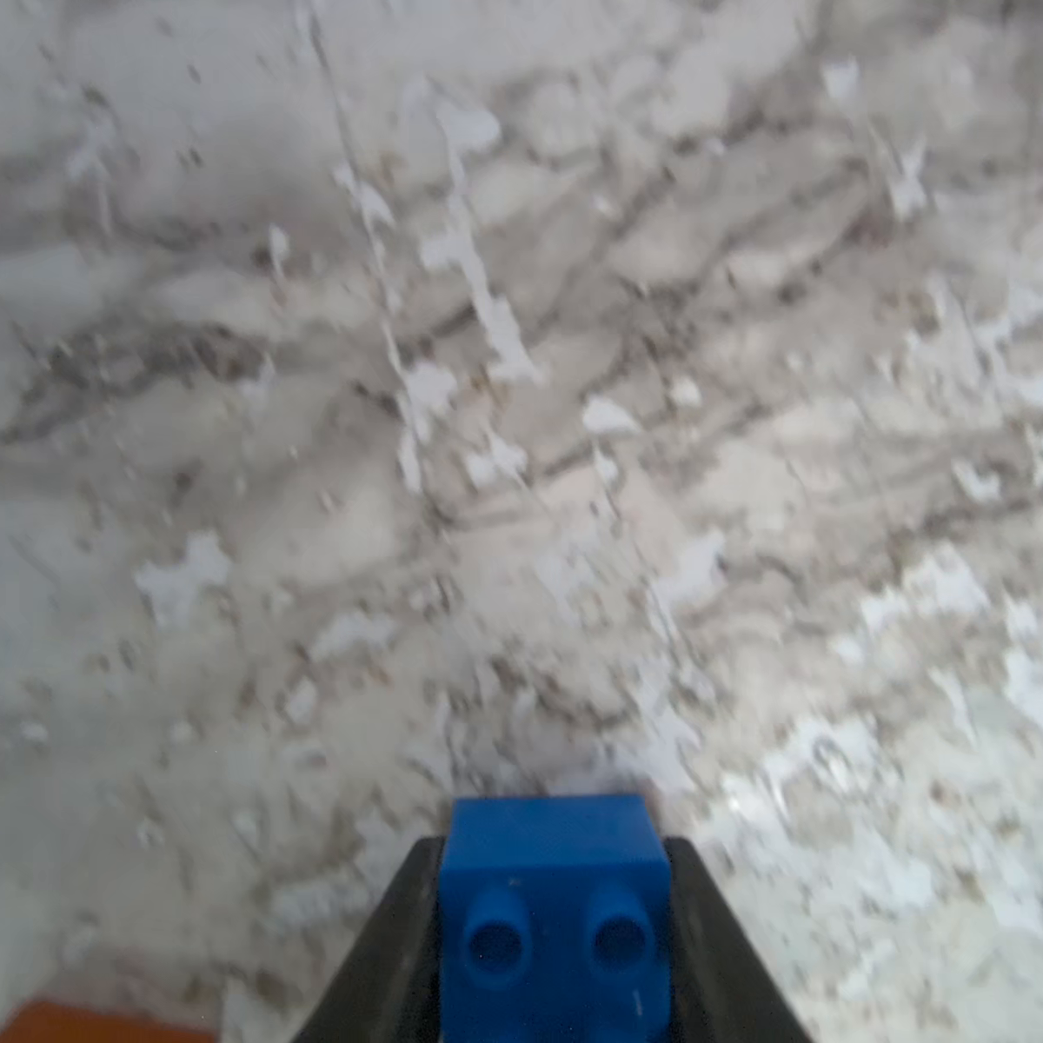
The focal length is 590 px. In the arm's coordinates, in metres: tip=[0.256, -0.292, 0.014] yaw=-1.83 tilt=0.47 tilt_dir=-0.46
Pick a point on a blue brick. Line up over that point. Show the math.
Blue brick: at (554, 913)
Where the gripper would land: (542, 863)
Offset right in the picture ~ 0.000 m
Offset up in the picture ~ 0.003 m
Picture right, in the arm's axes = (cos(yaw), sin(yaw)) = (cos(-1.83), sin(-1.83)) = (-0.256, -0.967)
Picture up, in the arm's axes = (-sin(yaw), cos(yaw)) = (0.967, -0.256)
Move = offset right * picture right + offset up * picture up = 0.000 * (-0.256, -0.967) + 0.003 * (0.967, -0.256) = (0.003, -0.001) m
Target = tip + move = (0.256, -0.292) + (0.003, -0.001) = (0.259, -0.293) m
Distance to move = sqrt(0.003**2 + (-0.001)**2) = 0.003 m
Lined up already (within 0.02 m)? 0.003 < 0.02, so yes
